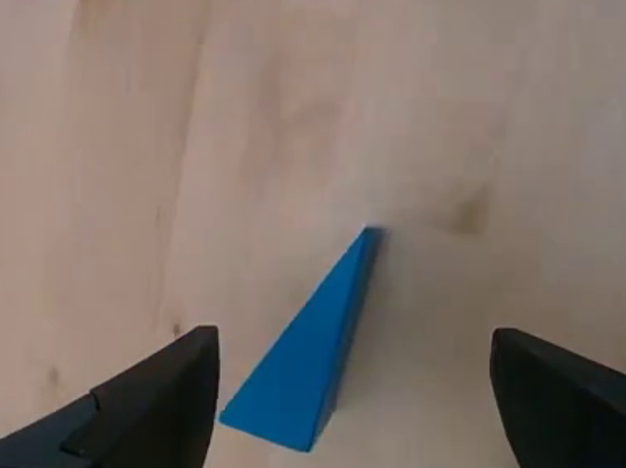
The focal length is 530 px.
Is the blue wedge block at (306,352) on the left or right of the gripper as seen in the photo?
left

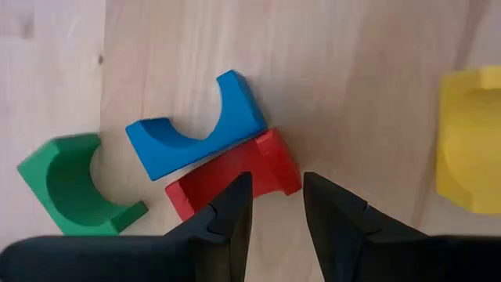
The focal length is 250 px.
Is the yellow arch block at (470,149) on the left or right of the gripper as seen in the photo?
right

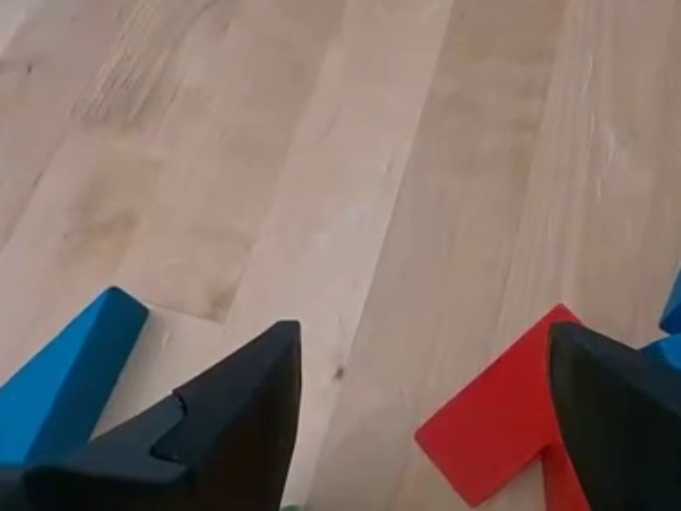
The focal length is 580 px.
Is the red block on the left or right of the gripper as seen in the photo?
right

